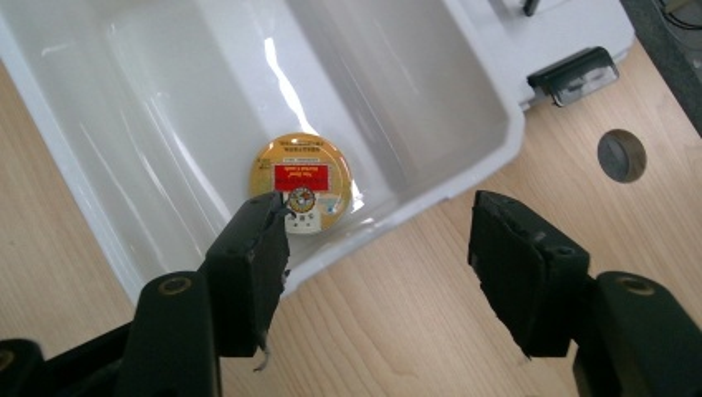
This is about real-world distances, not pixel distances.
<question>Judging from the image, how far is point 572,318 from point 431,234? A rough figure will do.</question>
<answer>210 millimetres.</answer>
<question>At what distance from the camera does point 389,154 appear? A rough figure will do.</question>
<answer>283 millimetres.</answer>
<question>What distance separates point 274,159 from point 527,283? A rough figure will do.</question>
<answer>191 millimetres.</answer>
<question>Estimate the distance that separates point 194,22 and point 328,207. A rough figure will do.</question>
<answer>178 millimetres.</answer>
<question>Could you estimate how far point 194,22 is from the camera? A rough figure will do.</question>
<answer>273 millimetres.</answer>
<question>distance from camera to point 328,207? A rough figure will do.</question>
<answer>240 millimetres.</answer>
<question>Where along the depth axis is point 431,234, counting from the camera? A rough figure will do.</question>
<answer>281 millimetres.</answer>
